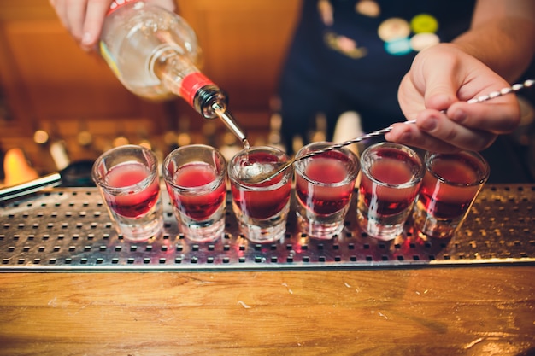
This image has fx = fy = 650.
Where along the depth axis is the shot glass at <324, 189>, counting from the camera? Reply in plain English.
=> About 454 mm.
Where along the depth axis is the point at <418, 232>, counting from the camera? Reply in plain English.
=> About 497 mm.
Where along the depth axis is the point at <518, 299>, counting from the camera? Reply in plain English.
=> About 459 mm.
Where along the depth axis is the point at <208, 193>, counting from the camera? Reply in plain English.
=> About 454 mm.
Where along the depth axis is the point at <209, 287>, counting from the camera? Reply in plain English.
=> About 466 mm.
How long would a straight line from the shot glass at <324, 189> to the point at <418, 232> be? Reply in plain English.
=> Approximately 93 mm.
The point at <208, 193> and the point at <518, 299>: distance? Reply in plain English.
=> About 229 mm, straight-line.
